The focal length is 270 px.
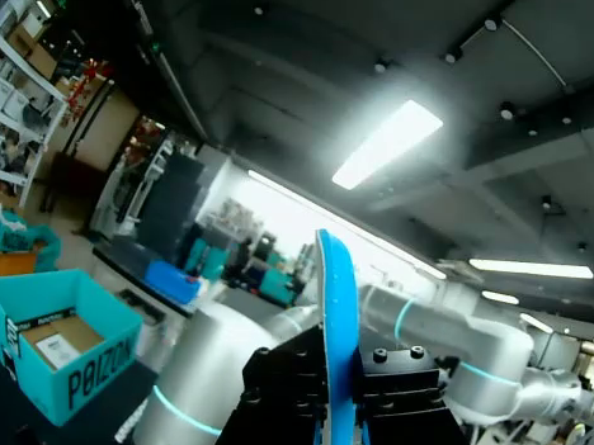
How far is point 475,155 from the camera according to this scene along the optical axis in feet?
7.039

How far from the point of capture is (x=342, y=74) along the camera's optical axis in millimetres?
2331

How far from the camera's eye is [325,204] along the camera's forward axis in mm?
4522

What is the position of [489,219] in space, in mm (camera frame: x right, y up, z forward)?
(2540, 51, 2914)

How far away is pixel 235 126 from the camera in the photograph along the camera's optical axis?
4.630 metres

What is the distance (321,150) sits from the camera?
386.2cm

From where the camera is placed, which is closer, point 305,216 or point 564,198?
point 564,198

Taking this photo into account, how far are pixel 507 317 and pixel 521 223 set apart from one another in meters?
3.474

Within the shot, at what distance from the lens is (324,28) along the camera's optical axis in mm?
1908

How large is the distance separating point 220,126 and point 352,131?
241.6 cm

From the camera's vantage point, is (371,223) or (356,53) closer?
(356,53)

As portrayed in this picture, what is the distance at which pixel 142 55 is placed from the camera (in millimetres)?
2738

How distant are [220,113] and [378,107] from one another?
2.718 m

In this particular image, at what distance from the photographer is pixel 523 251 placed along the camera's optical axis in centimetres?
292.8

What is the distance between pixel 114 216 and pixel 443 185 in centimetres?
461.9

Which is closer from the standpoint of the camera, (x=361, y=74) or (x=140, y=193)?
(x=361, y=74)

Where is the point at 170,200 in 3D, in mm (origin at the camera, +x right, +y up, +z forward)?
(-987, 169, 1919)
